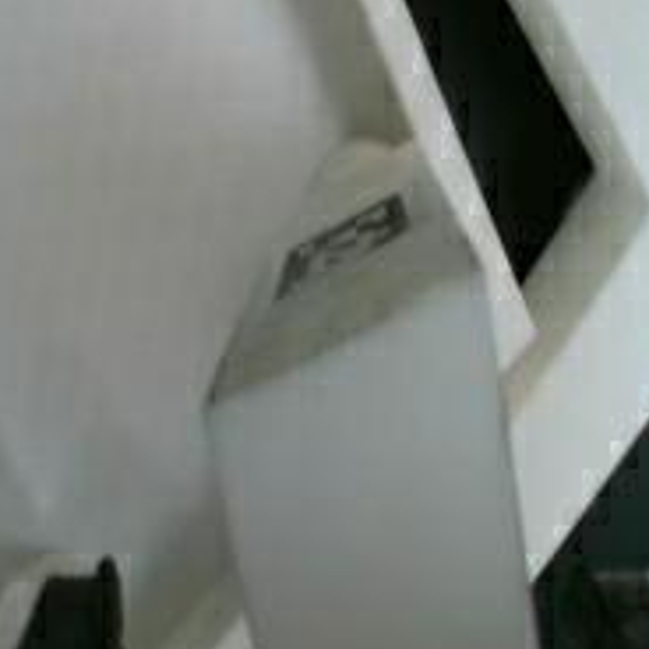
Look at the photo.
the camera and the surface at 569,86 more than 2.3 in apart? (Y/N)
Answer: Y
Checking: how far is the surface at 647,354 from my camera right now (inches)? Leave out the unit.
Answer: 4.7
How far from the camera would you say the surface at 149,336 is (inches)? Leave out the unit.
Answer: 5.9
